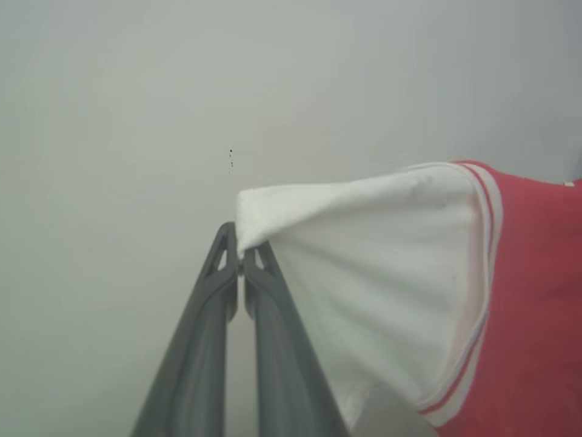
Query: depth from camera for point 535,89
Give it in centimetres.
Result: 79.6 centimetres
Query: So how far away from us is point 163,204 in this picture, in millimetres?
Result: 542 millimetres
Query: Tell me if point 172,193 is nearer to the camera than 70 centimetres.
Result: yes
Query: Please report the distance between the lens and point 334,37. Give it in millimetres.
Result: 634 millimetres
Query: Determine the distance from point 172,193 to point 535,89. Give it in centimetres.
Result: 92.9 centimetres
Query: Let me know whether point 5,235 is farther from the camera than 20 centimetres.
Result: yes
